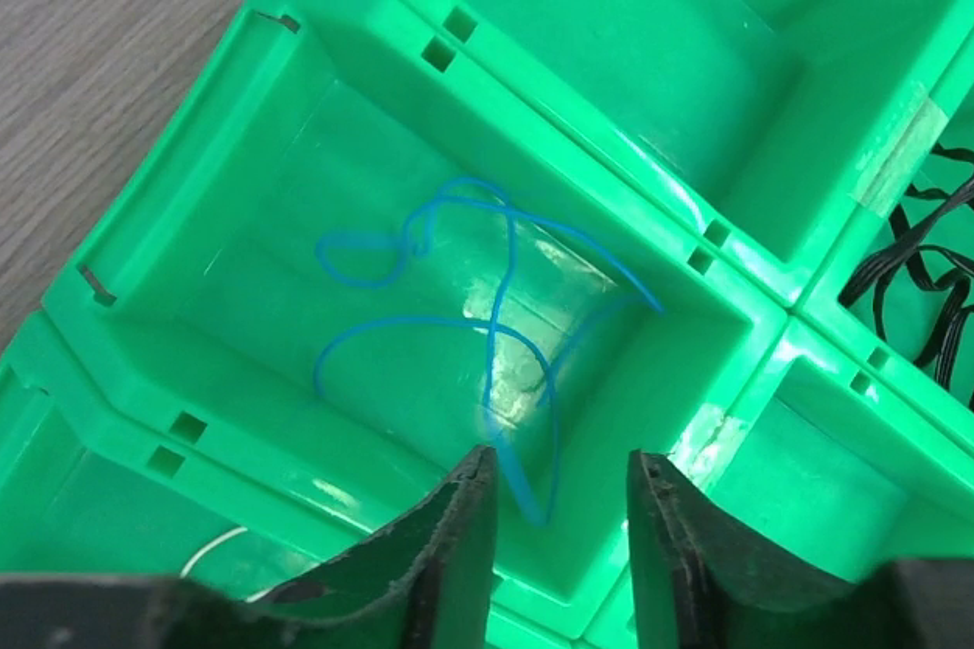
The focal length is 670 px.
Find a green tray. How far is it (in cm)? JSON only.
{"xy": [343, 112], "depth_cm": 23.1}
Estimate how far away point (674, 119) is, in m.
0.266
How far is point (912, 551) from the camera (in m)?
0.312
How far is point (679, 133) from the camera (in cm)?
26.8
